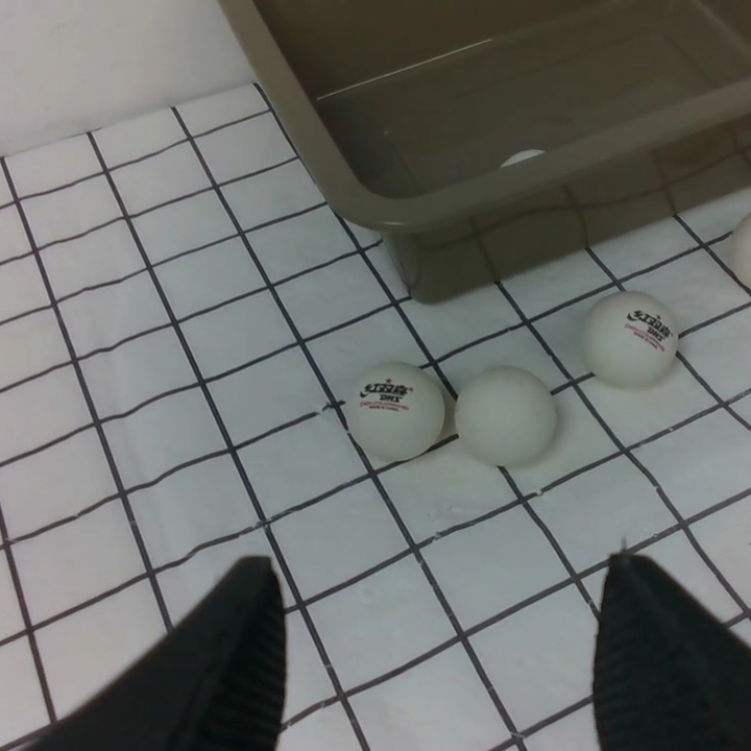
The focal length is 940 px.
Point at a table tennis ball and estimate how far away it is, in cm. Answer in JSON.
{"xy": [505, 403], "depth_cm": 35.7}
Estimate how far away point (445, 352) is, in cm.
41.7
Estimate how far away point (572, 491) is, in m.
0.37
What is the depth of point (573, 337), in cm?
41.7
